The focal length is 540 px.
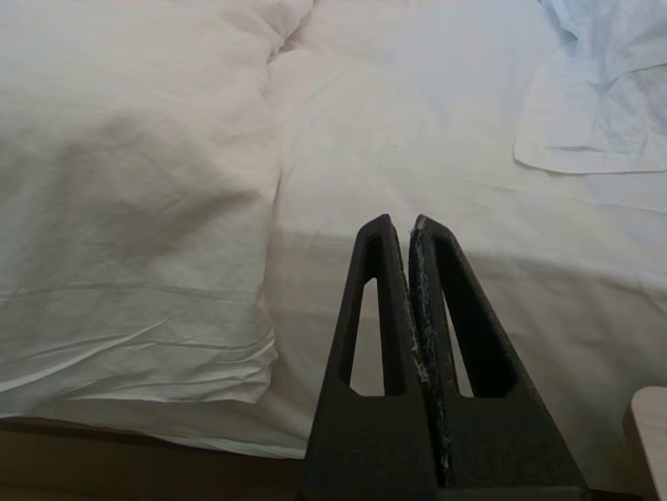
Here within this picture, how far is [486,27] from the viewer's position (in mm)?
682

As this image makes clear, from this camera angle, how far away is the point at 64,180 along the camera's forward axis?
0.346 meters

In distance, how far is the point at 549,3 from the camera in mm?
739

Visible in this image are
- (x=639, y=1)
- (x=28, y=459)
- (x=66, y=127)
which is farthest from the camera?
(x=28, y=459)

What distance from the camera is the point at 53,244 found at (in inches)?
14.08

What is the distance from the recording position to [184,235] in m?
0.373

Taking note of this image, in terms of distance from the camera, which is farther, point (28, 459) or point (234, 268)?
point (28, 459)

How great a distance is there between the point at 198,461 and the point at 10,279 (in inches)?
22.29

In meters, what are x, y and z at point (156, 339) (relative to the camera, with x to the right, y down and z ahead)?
(-0.126, 0.064, 0.390)

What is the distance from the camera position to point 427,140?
0.434 meters

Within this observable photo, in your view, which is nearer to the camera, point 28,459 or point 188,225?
point 188,225

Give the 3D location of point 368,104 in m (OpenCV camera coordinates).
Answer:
(0.033, -0.133, 0.489)

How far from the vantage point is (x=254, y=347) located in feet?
1.341

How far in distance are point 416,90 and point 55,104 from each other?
1.016 feet

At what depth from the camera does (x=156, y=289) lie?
0.377m

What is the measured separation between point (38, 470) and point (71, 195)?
0.718m

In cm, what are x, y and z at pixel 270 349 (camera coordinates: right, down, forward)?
(-4.8, 7.7, 41.7)

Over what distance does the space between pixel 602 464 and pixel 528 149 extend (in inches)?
10.43

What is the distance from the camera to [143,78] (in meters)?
0.370

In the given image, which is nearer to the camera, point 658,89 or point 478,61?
point 658,89

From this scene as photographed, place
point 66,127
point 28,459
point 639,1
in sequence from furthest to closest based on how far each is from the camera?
point 28,459
point 639,1
point 66,127

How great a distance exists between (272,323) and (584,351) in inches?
9.06

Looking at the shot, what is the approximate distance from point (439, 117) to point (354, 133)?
7.8 cm
